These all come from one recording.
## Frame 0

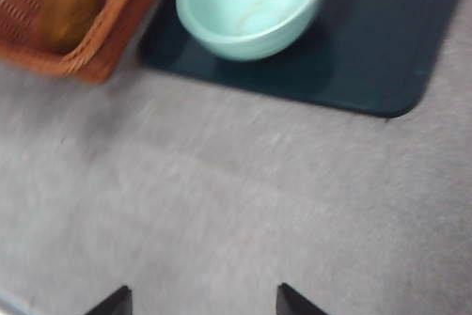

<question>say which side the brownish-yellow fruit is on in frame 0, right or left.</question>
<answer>left</answer>
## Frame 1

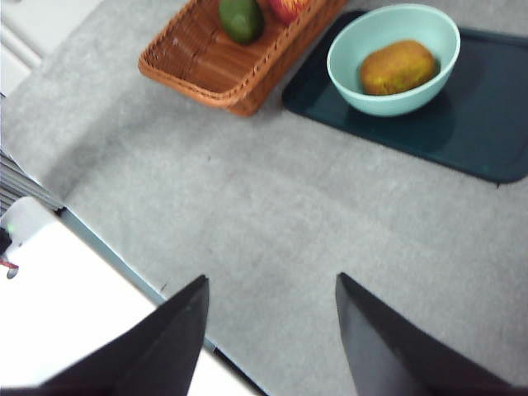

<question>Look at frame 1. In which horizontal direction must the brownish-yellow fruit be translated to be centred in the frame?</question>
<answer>left</answer>
